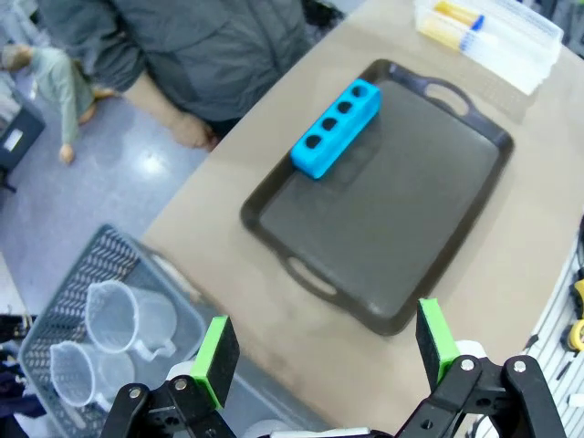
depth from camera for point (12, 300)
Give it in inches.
63.2
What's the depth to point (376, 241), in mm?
464
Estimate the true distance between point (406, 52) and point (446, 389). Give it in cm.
64.5
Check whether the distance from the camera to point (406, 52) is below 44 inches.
yes
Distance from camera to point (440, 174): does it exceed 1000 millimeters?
no
